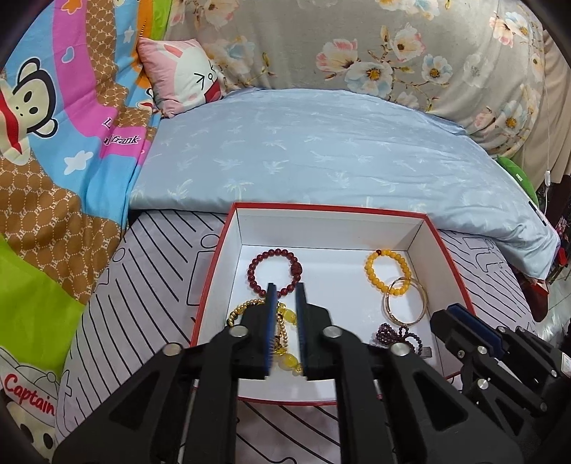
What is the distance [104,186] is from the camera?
0.273 metres

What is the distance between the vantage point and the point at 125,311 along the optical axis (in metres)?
0.187

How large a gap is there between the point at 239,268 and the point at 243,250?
1.09 inches

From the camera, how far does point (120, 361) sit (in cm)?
14.5

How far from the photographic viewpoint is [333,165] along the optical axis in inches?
14.29

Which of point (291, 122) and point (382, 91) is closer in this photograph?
point (291, 122)

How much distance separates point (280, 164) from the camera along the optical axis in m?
0.352

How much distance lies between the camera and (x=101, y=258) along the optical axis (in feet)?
0.796

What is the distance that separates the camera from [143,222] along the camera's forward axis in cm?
29.2

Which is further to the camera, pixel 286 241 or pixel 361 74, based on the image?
pixel 361 74

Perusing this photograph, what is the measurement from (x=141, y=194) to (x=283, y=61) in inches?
33.35

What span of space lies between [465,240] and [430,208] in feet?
0.329

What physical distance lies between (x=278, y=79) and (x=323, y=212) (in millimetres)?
889

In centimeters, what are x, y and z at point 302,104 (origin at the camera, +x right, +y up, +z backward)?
(6.0, 46.0, -69.6)

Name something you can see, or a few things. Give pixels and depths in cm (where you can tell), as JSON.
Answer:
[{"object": "gold bead chain", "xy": [237, 312]}, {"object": "red box", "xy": [446, 259], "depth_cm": 18.4}, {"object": "big yellow beads", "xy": [287, 358], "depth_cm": 16.9}, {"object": "dark red bracelet", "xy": [274, 273]}]

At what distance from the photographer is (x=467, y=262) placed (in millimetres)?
252

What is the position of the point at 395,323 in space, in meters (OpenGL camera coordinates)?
(0.116, -0.097, -0.197)

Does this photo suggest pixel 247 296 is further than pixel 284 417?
Yes
